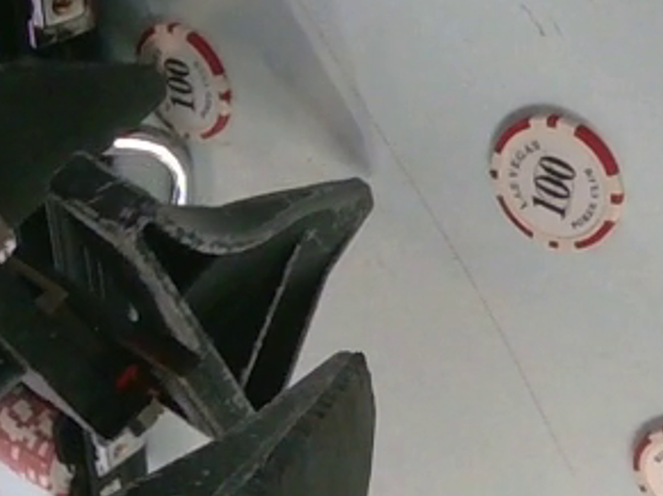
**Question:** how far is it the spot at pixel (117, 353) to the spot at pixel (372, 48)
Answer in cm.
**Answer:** About 11.0 centimeters

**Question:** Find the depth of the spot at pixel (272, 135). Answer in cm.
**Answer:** About 33.2 centimeters

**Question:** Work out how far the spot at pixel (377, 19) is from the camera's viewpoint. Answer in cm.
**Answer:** About 28.3 centimeters

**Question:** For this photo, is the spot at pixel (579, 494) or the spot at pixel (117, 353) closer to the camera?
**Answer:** The spot at pixel (117, 353)

